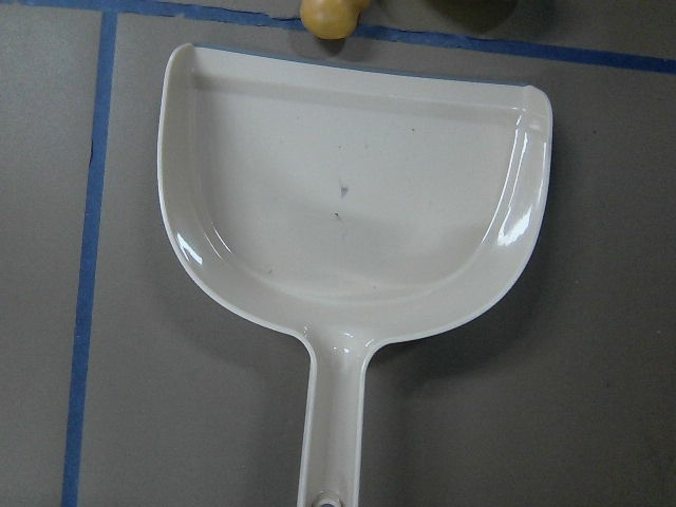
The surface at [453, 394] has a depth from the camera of 13 in.
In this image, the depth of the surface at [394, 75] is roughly 13 in.
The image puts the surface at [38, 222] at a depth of 12 in.
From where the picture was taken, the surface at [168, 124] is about 12 in away.
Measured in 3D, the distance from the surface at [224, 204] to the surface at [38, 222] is 5 in.
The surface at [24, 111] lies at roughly 12 in from the camera.
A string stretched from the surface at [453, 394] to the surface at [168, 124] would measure 10 in.
